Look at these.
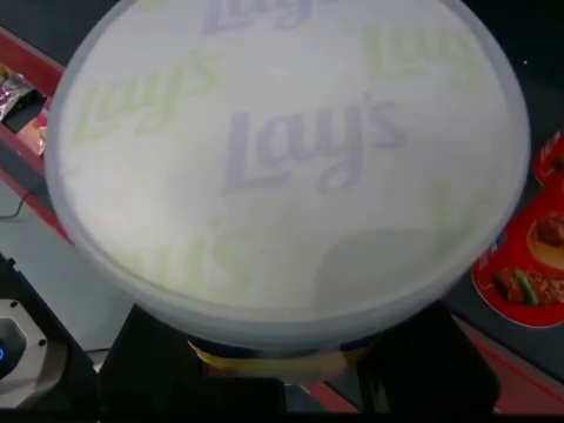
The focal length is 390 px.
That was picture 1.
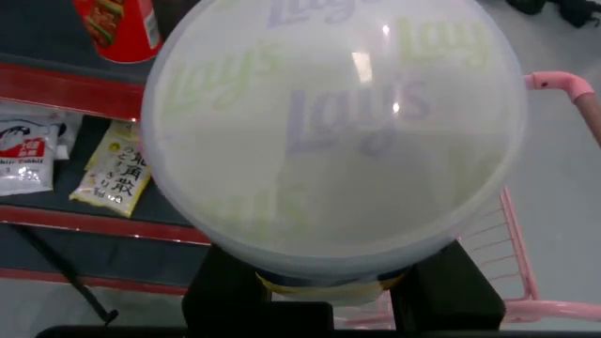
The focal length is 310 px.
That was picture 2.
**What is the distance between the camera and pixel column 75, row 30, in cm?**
34.0

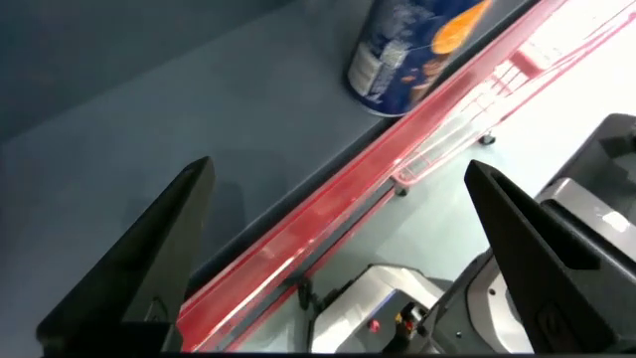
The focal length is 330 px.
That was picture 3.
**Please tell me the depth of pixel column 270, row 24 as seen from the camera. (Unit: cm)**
27.3

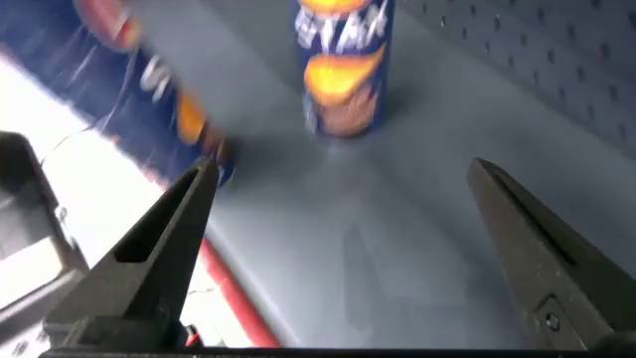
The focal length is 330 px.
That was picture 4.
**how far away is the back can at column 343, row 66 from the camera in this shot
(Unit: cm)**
20.4

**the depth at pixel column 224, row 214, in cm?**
25.8

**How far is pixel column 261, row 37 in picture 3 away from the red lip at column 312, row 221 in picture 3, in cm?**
15.8

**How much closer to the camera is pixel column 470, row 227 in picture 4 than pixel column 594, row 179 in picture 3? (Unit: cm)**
20.3

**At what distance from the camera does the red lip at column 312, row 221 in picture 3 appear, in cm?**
22.1

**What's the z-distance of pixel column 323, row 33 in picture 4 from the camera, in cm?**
18.7

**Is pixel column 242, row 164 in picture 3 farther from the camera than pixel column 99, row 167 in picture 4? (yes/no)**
No

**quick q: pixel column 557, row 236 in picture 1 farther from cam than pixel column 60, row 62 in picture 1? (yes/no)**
No

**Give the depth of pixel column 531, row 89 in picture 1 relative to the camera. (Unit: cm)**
41.5

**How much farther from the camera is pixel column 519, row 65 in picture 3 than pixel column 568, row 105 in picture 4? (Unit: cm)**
39.3

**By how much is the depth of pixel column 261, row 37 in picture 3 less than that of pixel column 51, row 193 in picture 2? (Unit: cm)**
39.0

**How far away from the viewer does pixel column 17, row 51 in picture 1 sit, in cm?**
42.8

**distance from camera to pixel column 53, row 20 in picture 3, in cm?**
23.4

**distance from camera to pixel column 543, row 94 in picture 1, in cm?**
41.2

